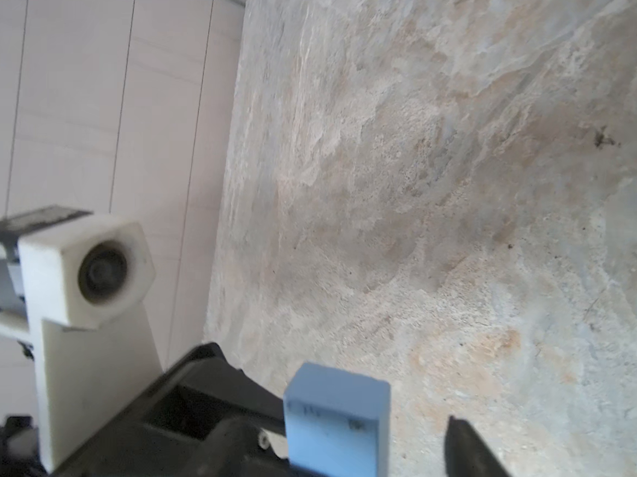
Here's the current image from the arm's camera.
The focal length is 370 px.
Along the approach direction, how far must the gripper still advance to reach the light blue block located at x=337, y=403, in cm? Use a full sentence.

Measured along the approach axis, the fingertips are short of the light blue block located at x=337, y=403 by 1.1 centimeters.

